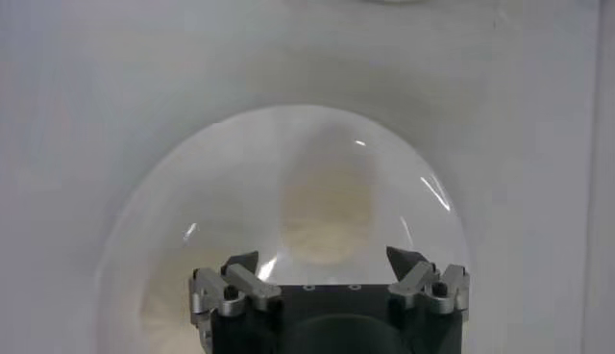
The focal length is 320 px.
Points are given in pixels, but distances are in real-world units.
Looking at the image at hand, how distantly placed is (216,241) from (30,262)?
0.442ft

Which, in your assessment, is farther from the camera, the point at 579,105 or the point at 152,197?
the point at 579,105

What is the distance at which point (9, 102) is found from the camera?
0.235 meters

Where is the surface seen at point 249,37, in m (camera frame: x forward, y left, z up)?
(0.280, 0.054, 0.126)

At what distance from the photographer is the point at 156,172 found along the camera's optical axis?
25.7 cm

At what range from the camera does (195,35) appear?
10.59 inches

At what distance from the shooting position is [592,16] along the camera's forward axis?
1.238ft

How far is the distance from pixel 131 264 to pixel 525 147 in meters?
0.407

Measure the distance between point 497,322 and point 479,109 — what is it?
230 millimetres

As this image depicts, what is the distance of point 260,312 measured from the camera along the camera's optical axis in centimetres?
14.8

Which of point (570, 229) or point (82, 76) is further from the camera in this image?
point (570, 229)

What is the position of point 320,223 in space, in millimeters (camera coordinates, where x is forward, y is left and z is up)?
(289, -8, -39)

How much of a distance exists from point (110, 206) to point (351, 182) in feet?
0.659

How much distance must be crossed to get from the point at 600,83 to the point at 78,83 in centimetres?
54.5

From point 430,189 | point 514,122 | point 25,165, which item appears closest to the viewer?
point 25,165

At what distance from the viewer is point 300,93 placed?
0.953ft

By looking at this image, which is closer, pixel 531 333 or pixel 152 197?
pixel 152 197

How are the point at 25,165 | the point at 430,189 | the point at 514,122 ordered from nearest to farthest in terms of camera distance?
1. the point at 25,165
2. the point at 430,189
3. the point at 514,122

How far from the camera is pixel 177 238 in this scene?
25.8 cm

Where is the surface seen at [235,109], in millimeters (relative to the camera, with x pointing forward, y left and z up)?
(276, 65, 62)

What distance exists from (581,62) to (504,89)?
0.118 m

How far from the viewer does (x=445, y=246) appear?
0.314m

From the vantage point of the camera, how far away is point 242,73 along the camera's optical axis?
27.8 cm
